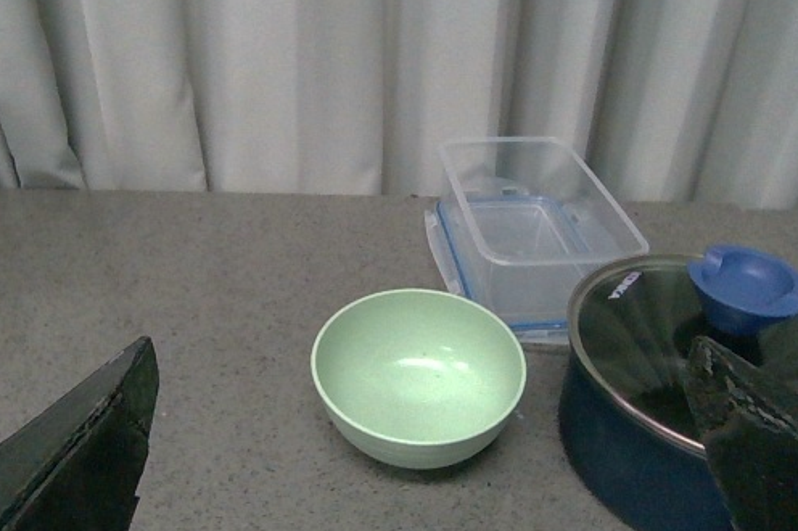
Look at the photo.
### Can you tell me how I should move the hand, sideways, vertically and forward or back, to get to the dark blue pot located at (621, 467)?
138 millimetres right / 231 millimetres down / 158 millimetres forward

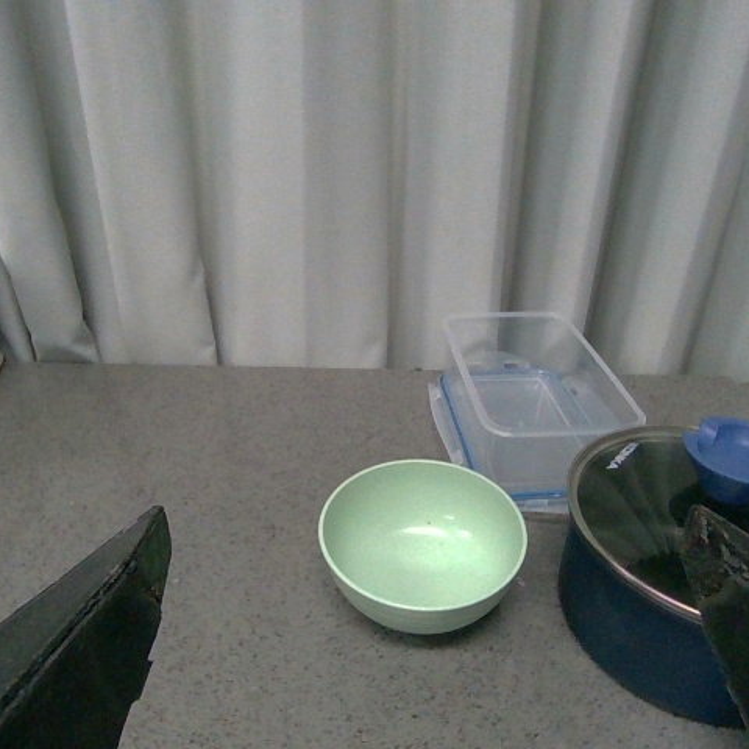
### Can you tell me how I should move the hand, sideways, vertically and forward or back, to get to the green bowl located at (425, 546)?
36 millimetres right / 261 millimetres down / 257 millimetres forward

